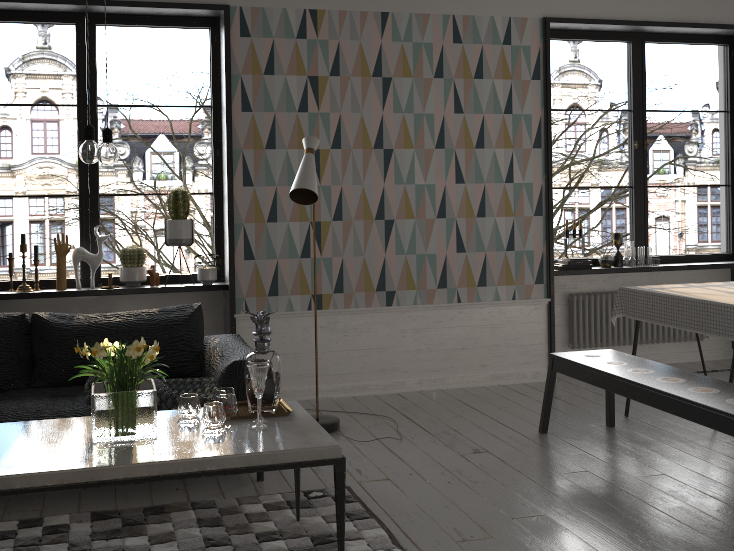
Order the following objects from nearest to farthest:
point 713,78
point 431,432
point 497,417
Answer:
point 431,432, point 497,417, point 713,78

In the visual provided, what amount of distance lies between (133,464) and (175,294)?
326cm

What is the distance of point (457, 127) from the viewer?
6193 millimetres

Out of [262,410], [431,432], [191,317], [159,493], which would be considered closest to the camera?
[262,410]

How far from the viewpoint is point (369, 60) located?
5.97 metres

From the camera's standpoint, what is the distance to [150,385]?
10.7ft

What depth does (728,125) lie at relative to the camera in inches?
278

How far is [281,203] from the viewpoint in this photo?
5.87 m

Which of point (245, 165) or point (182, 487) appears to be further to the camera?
point (245, 165)

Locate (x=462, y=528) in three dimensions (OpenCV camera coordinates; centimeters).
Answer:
(38, 101, 366)

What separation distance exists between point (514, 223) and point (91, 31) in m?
3.19

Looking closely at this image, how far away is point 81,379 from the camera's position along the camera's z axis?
14.8 ft

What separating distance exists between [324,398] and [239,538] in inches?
98.5

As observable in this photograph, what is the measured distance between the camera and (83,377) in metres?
4.50

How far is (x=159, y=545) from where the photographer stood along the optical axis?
11.4ft

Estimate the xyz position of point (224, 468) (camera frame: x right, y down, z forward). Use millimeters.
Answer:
(-462, 622, 2904)

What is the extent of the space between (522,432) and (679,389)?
124 cm

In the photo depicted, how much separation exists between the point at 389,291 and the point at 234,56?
6.25 feet

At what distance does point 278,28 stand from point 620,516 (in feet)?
12.1

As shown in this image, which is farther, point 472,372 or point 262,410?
point 472,372

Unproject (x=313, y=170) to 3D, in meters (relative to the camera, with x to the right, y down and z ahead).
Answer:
(-0.30, -0.59, 4.91)

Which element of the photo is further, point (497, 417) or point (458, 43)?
point (458, 43)

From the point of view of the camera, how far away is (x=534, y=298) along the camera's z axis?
21.2 feet
